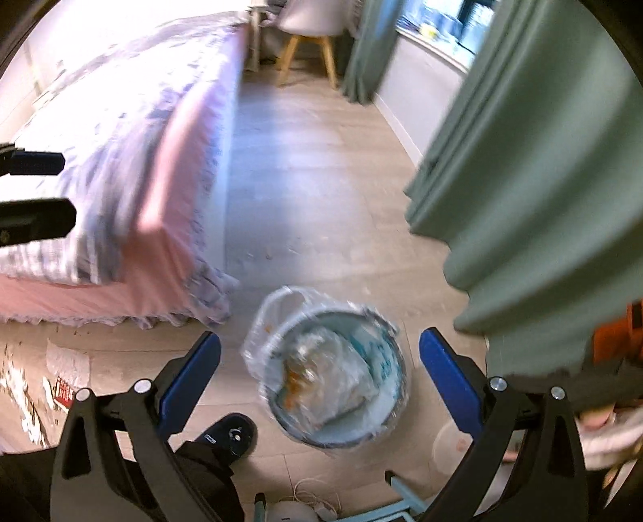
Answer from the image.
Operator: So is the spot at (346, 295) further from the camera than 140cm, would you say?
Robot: no
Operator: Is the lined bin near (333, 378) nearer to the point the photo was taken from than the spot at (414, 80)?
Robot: yes
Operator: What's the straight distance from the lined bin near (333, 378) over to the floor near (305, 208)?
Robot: approximately 64.8cm
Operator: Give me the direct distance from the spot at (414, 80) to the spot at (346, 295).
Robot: approximately 109.1cm
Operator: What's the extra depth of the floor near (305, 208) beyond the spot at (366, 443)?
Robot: approximately 57.5cm
